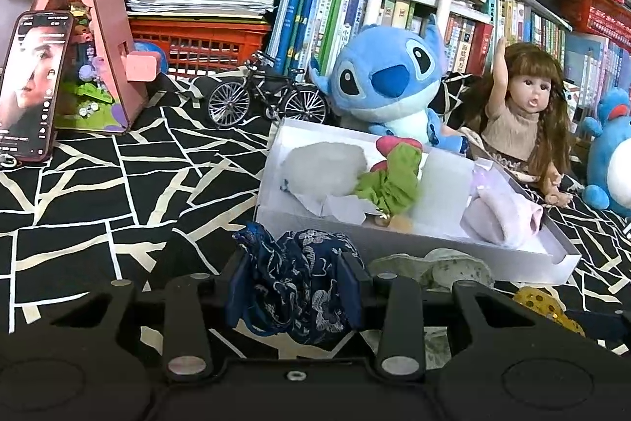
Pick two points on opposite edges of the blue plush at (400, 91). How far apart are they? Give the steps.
Physical size ~ 14.8 cm
Endpoints: (331, 105), (440, 83)
Size in the image = sqrt((440 - 331)**2 + (105 - 83)**2) = 111 px
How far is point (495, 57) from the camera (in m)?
0.468
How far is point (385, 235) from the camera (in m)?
0.252
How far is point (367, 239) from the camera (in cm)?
25.3
